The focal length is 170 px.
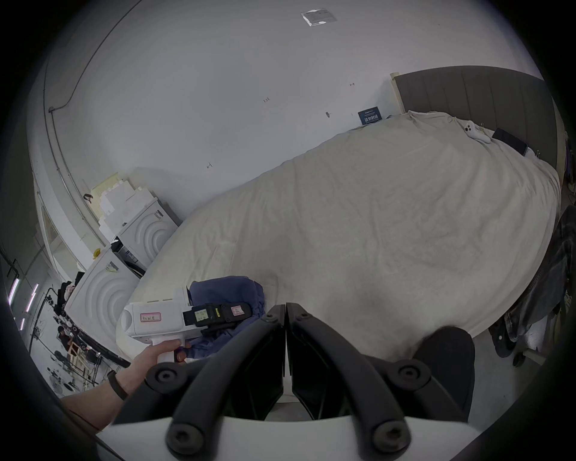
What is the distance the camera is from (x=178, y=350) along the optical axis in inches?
7.89

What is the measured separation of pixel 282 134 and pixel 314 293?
115.9 cm

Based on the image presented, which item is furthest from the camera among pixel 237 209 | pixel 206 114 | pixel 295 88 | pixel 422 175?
pixel 206 114

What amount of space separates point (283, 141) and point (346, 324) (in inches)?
48.08

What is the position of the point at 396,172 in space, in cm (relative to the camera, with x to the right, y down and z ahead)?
(31.4, -16.9, 41.5)

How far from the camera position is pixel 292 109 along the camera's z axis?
1.003 meters

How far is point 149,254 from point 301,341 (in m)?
1.434

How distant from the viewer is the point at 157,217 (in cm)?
120.9

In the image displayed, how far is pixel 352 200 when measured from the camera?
0.424 meters

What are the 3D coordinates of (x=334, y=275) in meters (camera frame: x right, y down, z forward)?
(0.083, 0.079, 0.290)

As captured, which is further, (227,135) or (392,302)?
(227,135)

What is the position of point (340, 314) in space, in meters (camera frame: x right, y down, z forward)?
(0.079, 0.126, 0.232)

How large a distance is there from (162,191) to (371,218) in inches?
69.01

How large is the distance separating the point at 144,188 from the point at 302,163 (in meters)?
1.463

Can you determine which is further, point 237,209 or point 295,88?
point 295,88

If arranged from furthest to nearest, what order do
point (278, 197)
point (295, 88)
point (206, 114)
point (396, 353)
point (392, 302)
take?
point (206, 114), point (295, 88), point (278, 197), point (392, 302), point (396, 353)

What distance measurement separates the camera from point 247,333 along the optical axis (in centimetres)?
7.0

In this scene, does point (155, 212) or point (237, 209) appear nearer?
point (237, 209)

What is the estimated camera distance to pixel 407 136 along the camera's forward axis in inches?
21.47

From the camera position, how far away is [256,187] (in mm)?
923

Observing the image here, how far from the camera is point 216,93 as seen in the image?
0.900 meters

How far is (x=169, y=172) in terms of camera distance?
4.059ft

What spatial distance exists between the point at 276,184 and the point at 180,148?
1.011 m
